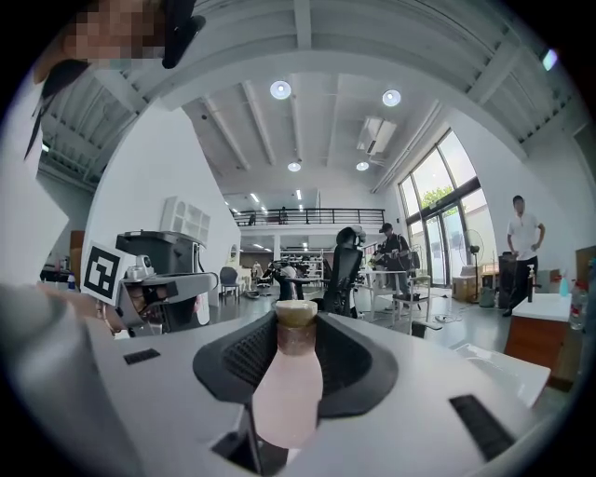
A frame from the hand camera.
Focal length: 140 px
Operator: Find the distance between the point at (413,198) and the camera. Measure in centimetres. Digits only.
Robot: 486.2
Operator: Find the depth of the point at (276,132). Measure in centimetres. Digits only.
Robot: 503.6
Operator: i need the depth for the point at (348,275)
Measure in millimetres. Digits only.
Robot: 1249
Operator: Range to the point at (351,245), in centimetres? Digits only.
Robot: 110.5
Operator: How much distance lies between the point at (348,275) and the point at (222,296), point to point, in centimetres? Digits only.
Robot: 328.1
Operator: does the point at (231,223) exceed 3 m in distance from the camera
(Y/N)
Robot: Y.
